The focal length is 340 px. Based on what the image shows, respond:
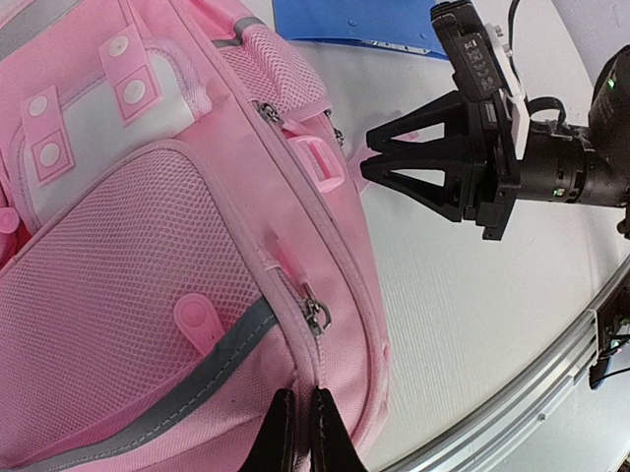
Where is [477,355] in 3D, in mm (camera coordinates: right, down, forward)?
(183, 134, 310)

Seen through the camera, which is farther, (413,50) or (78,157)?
(413,50)

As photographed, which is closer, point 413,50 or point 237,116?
point 237,116

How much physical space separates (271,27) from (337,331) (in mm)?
276

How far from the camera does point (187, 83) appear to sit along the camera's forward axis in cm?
16.1

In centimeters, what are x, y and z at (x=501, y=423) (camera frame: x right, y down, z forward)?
(23.2, 23.1, 30.7)

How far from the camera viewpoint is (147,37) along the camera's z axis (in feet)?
0.547

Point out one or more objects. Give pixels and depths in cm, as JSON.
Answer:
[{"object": "metal zip slider", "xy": [315, 316], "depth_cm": 11.1}]

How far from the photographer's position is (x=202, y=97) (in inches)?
6.35

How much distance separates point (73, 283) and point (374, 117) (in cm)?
27.0

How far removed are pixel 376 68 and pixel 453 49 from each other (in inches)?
6.93

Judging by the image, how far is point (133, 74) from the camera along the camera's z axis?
16.0 centimetres

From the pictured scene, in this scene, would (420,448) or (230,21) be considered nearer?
(230,21)

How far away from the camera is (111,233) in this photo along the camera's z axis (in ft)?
0.442

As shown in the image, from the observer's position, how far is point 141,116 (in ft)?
0.519

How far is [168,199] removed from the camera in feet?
0.435

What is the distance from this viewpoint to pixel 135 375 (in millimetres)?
114

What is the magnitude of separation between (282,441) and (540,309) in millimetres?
415
